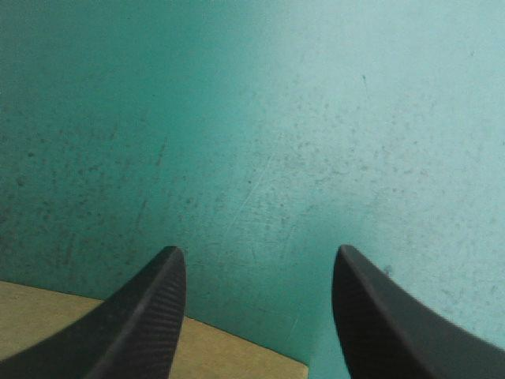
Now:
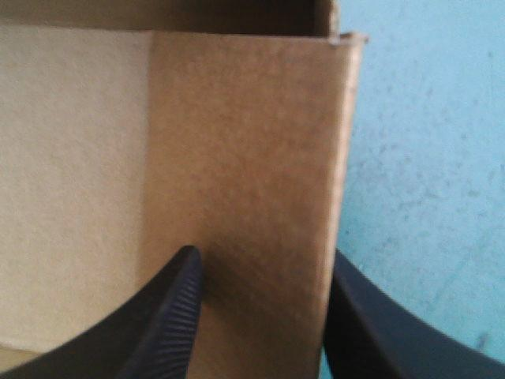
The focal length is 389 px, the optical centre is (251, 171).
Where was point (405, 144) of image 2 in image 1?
[314, 141]
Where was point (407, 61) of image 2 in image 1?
[308, 85]
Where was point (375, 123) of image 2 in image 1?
[292, 129]
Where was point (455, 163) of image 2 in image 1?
[349, 149]
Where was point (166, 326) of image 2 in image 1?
on the gripper
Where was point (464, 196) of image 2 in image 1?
[359, 171]
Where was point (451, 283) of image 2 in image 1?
[359, 234]
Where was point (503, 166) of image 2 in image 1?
[382, 147]
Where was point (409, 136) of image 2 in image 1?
[316, 135]
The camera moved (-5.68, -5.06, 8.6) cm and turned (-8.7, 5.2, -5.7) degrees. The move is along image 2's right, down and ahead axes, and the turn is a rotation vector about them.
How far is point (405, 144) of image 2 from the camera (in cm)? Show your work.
In image 1: (314, 141)
Lens distortion: small
With the camera's turn undone = (314, 141) rotated by (8.7, -5.2, 5.7) degrees = (285, 86)
Disparity in x = 285 - 405 = -120 px
Pixels from centre = 285 - 251 = 34 px
Depth = (focal length * move right - pixels from centre * move ahead) / disparity = (389 * (-5.68) - 34 * 8.6) / (-120) = (-2209.52 - 292.4) / (-120) = -2501.92 / (-120) = 20.8 cm
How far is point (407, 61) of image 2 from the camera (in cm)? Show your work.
In image 1: (308, 85)
Lens distortion: small
With the camera's turn undone = (308, 85) rotated by (8.7, -5.2, 5.7) degrees = (286, 26)
Disparity in x = 286 - 407 = -121 px
Pixels from centre = 286 - 251 = 35 px
Depth = (focal length * move right - pixels from centre * move ahead) / disparity = (389 * (-5.68) - 35 * 8.6) / (-121) = (-2209.52 - 301) / (-121) = -2510.52 / (-121) = 20.7 cm
